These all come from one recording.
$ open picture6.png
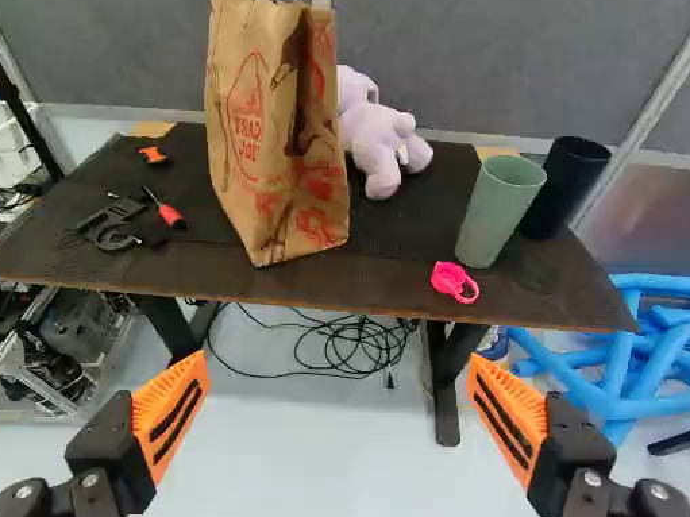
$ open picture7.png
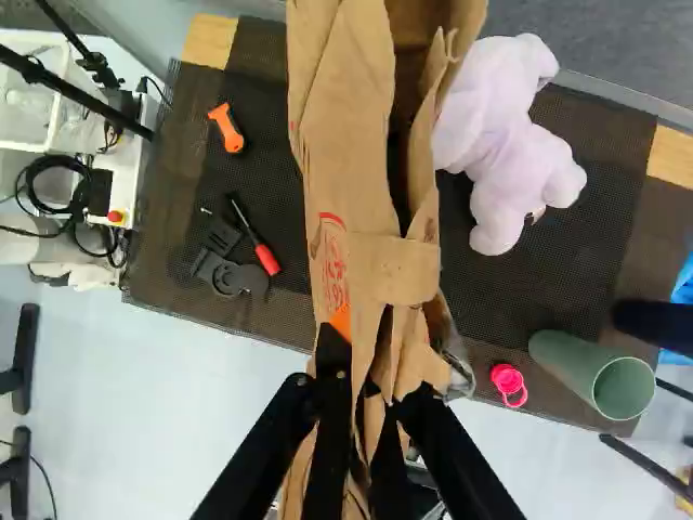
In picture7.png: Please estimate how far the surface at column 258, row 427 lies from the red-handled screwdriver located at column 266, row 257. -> 43.0 cm
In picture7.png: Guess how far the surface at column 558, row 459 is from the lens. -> 115.7 cm
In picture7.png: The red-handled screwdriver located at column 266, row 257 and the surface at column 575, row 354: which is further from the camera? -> The red-handled screwdriver located at column 266, row 257
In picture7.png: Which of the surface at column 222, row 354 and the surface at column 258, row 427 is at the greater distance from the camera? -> The surface at column 222, row 354
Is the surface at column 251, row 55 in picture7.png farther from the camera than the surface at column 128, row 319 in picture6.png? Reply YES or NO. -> NO
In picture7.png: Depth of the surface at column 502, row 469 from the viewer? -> 117.3 cm
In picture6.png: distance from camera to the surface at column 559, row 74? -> 83.9 cm
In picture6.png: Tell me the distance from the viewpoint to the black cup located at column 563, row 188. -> 56.9 cm
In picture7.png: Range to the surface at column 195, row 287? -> 53.4 cm
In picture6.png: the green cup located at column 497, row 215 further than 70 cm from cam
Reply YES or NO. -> NO
